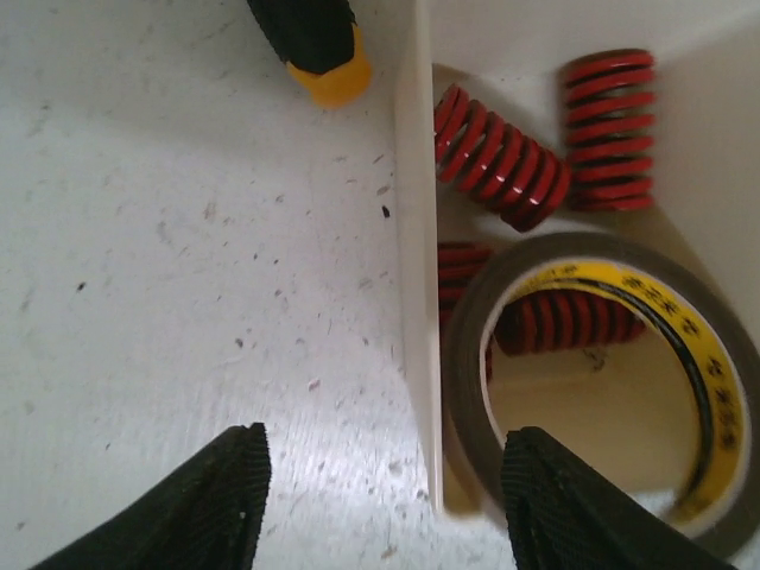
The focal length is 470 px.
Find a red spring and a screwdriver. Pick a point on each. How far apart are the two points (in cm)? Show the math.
Red spring: at (500, 166), depth ≈ 15.2 cm
Screwdriver: at (315, 36), depth ≈ 14.0 cm
Gap in the image plane ≈ 7.0 cm
Depth gap = 15.2 - 14.0 = 1.2 cm
Total distance = sqrt(gap in the image plane^2 + depth gap^2) = sqrt(7.0^2 + 1.2^2) = 7.1 cm
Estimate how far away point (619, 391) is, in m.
0.19
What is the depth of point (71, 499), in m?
0.18
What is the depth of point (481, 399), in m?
0.12
